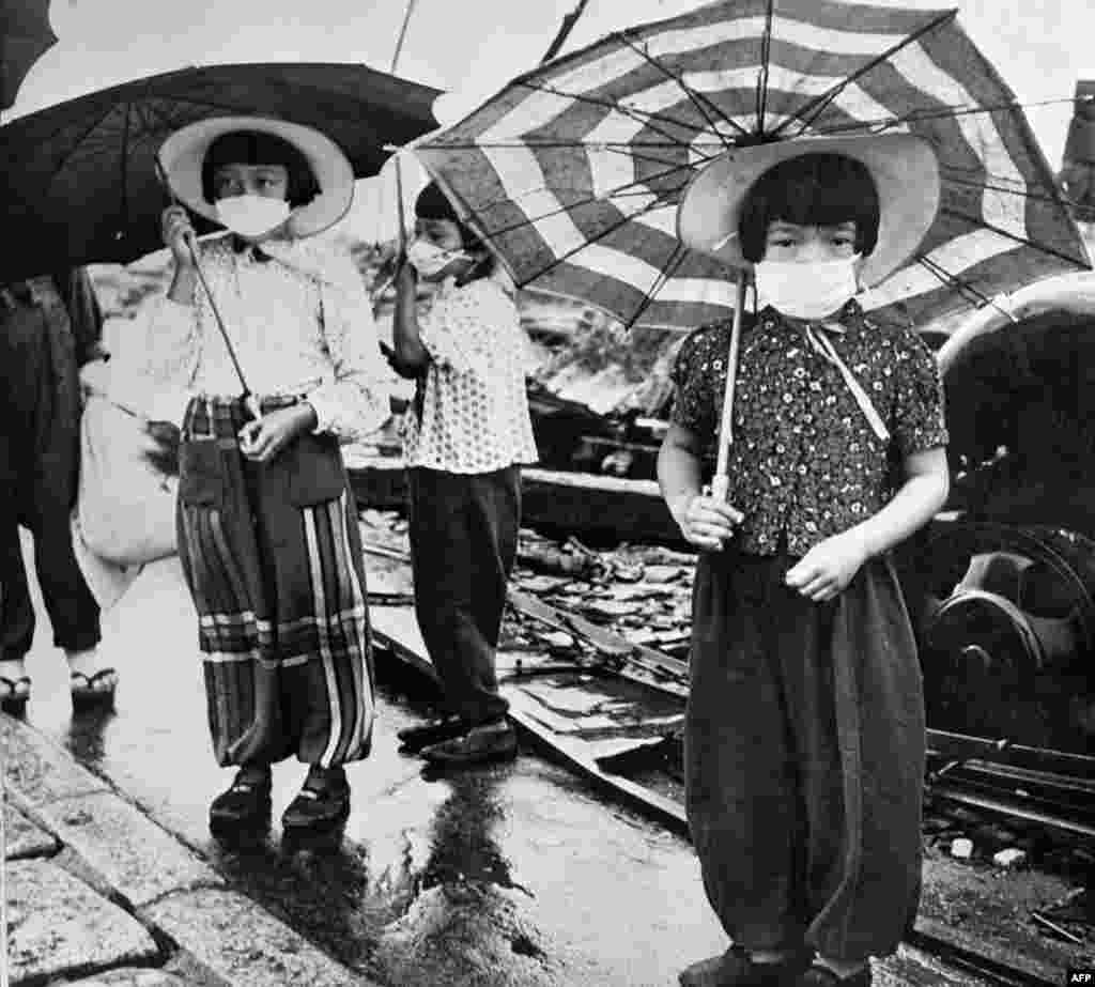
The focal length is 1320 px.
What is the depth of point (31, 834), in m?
3.42
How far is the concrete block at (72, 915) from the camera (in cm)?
305.5
